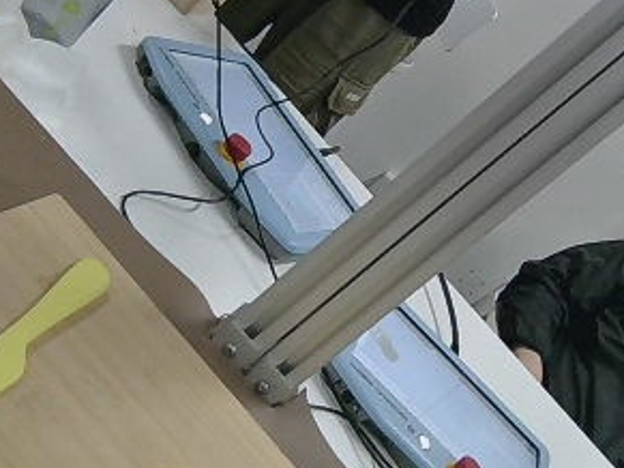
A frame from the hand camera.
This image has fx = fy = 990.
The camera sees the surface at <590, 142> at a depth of 0.559 m.
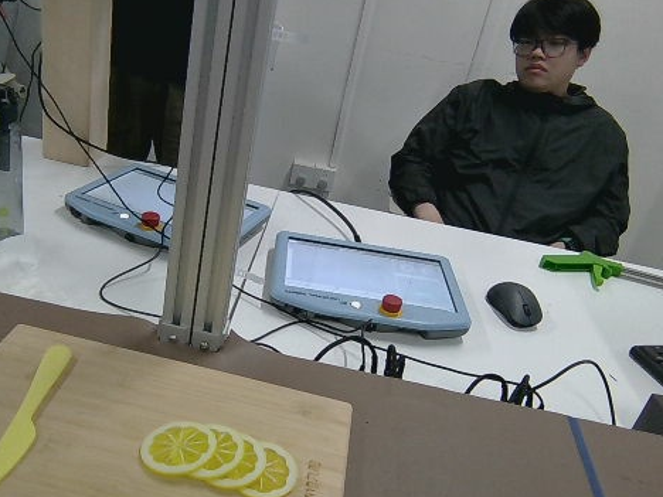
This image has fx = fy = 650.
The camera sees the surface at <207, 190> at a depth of 0.578 m.
